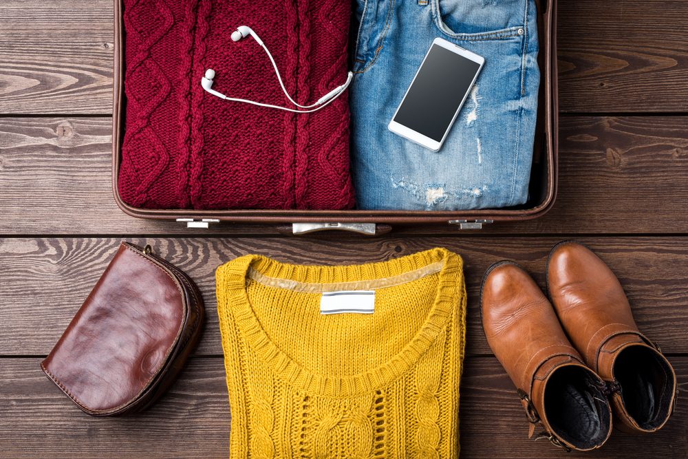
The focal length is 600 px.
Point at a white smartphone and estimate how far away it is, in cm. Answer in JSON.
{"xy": [437, 94], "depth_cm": 80.0}
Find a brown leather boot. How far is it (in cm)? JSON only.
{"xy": [610, 337], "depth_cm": 81.1}
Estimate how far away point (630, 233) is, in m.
0.900
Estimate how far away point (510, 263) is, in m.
0.880
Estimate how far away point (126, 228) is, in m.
0.897
